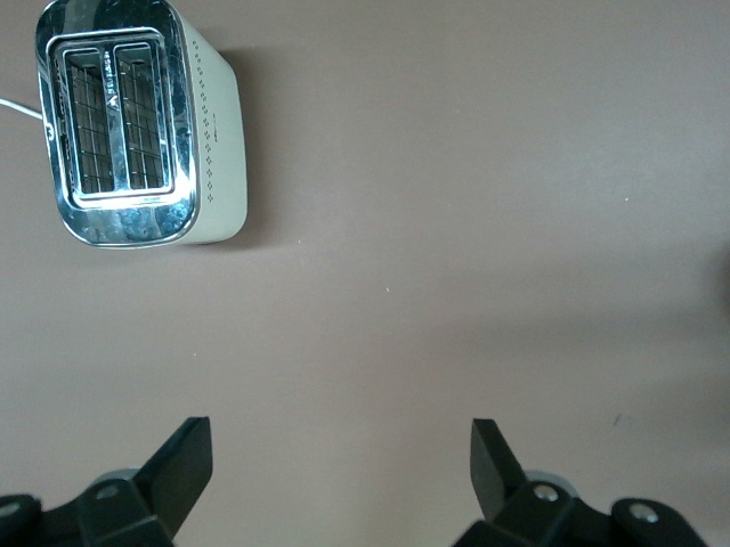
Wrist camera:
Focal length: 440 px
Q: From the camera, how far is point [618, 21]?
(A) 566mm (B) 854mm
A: A
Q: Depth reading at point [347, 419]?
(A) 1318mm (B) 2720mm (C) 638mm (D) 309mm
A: C
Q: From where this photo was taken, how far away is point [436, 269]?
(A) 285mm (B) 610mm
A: B
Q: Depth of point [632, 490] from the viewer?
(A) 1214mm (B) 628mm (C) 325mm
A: B
